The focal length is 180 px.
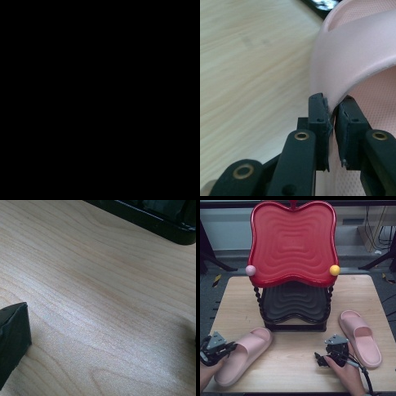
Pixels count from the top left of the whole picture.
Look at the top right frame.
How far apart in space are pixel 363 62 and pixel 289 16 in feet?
0.654

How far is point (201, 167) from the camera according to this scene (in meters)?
0.172

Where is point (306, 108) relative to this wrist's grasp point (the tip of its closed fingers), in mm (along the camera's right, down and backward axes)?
(-9, 3, -69)

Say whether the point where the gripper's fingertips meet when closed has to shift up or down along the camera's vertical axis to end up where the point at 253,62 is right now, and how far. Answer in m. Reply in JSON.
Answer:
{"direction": "up", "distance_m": 0.051}

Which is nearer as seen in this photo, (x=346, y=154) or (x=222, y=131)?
(x=346, y=154)

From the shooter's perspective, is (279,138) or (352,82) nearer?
(352,82)

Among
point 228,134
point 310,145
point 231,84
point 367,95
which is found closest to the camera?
point 310,145

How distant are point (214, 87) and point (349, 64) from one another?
6.91 inches

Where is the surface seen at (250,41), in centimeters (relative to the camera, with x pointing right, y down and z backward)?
(-6.3, -7.6, -24.1)

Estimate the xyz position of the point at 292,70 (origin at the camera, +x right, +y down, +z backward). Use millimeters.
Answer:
(-6, -32, -207)

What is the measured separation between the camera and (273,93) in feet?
0.646

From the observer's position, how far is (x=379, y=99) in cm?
15.5

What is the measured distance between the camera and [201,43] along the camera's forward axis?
0.254 meters

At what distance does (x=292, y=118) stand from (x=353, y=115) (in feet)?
0.346

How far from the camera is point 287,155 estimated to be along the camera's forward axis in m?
0.061

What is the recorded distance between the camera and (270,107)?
0.622 ft

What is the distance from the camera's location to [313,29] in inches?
9.16

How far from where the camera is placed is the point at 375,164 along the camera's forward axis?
0.193ft

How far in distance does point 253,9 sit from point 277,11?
0.039m

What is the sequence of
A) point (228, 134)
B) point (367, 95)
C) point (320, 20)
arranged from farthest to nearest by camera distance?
1. point (320, 20)
2. point (228, 134)
3. point (367, 95)

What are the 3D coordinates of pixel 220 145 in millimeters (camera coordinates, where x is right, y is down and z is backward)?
(-75, 47, -179)

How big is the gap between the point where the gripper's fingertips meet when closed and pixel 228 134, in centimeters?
11.6

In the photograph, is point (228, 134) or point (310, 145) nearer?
point (310, 145)

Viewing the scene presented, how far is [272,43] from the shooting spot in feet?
0.766

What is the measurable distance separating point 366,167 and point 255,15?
0.261m

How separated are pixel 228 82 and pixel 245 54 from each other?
0.043m

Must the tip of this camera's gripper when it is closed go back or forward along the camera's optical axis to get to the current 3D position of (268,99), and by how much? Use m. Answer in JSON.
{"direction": "forward", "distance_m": 0.081}
